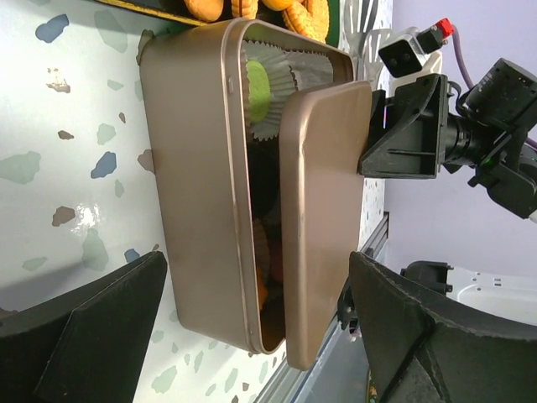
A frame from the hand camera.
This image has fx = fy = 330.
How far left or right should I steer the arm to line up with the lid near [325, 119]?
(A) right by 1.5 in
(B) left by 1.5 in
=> A
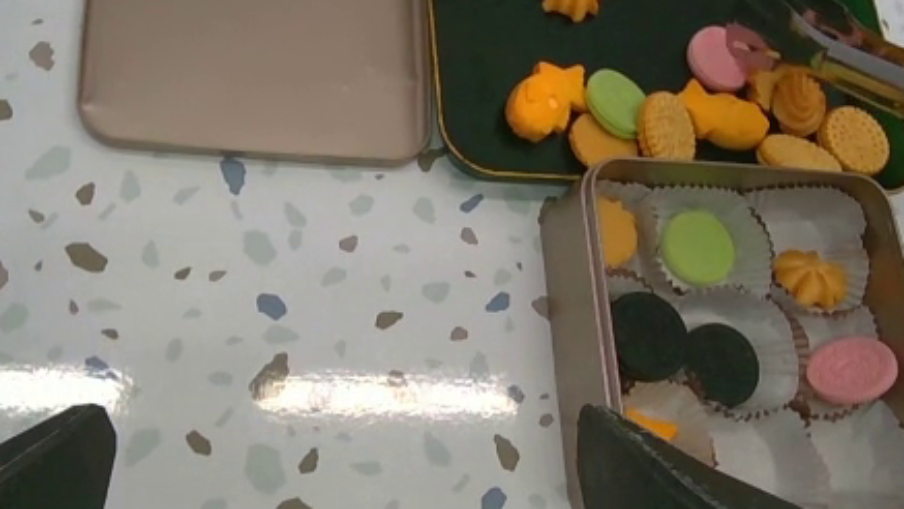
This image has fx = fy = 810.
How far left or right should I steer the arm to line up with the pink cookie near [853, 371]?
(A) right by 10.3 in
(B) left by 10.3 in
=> A
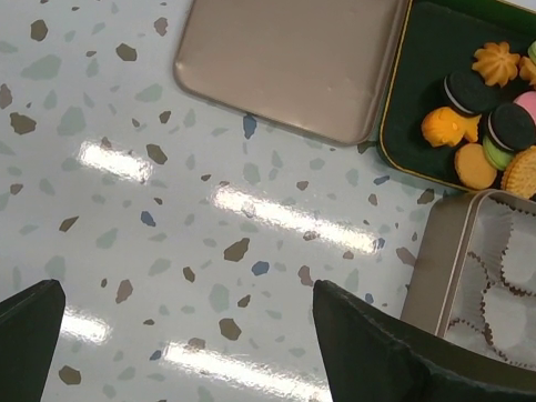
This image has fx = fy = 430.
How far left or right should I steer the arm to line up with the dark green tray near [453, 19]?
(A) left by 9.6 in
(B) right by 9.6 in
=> B
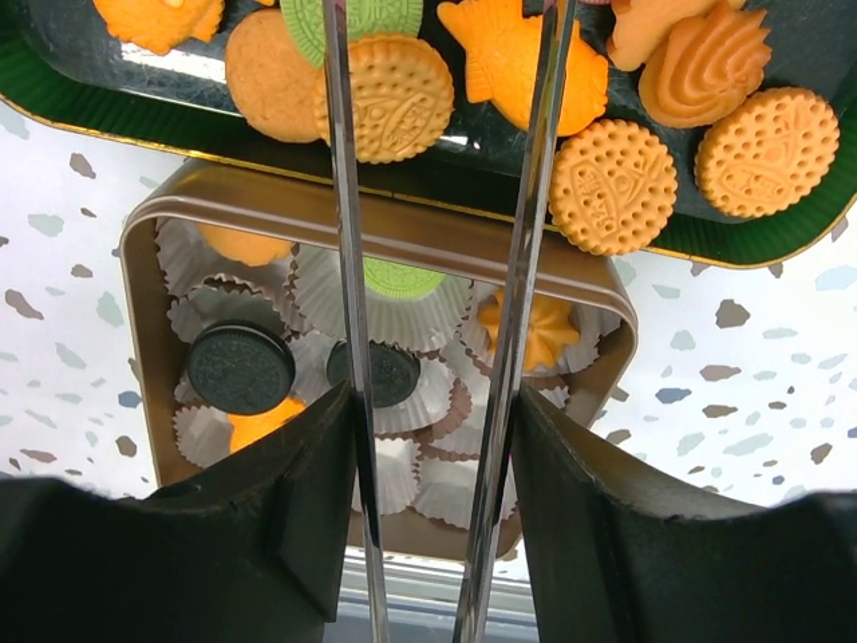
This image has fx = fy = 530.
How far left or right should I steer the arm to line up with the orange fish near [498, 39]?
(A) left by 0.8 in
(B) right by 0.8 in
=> B
